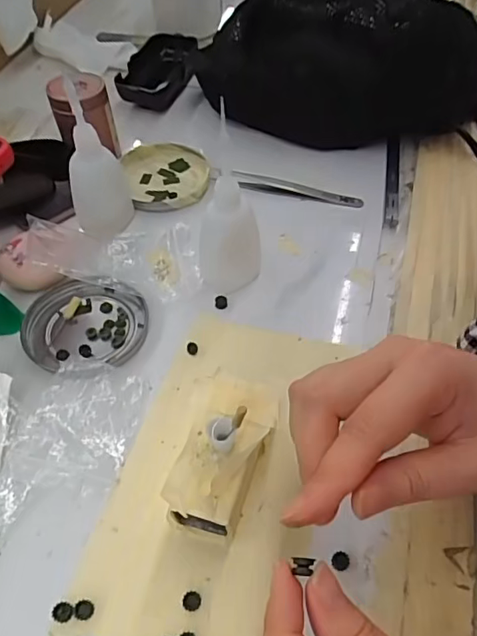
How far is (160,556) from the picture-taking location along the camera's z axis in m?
0.252

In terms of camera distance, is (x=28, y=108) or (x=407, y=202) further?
(x=28, y=108)

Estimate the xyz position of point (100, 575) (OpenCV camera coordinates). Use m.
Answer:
(-0.069, 0.129, 0.248)

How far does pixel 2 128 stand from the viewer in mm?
503

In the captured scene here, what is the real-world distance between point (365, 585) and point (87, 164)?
323 millimetres

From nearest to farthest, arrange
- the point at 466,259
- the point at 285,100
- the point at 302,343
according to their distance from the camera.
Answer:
the point at 302,343 < the point at 466,259 < the point at 285,100

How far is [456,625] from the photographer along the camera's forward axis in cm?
22.7

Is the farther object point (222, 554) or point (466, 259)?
point (466, 259)

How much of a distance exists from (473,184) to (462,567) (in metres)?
0.317

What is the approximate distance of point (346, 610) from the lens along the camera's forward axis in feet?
0.527

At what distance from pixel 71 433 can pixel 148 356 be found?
6.8cm

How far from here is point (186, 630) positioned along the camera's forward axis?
229 mm

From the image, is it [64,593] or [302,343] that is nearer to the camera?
[64,593]

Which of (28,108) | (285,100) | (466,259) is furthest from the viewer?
(28,108)

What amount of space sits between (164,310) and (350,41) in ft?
0.923

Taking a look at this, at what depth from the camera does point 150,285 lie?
0.365m

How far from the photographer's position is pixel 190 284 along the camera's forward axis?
0.357 metres

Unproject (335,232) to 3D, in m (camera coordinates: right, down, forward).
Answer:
(0.078, -0.067, 0.405)

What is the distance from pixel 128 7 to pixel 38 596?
714 millimetres

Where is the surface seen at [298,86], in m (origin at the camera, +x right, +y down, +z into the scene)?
(0.053, -0.200, 0.455)

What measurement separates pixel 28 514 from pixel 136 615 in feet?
0.258

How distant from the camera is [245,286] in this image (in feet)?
1.190

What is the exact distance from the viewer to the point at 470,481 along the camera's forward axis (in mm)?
188
